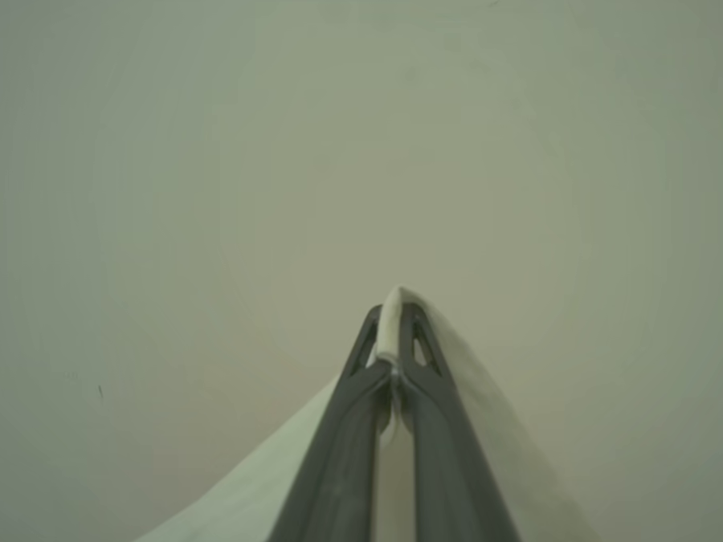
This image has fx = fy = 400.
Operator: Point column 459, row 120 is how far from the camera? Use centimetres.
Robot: 35 centimetres.
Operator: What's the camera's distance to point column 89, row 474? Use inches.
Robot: 16 inches.
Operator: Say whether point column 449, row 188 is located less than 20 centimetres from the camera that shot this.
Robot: No.
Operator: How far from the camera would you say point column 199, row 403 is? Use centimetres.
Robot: 37 centimetres.
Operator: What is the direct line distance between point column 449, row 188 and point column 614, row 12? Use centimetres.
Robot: 20 centimetres.
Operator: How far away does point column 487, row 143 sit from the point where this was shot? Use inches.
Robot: 13 inches.
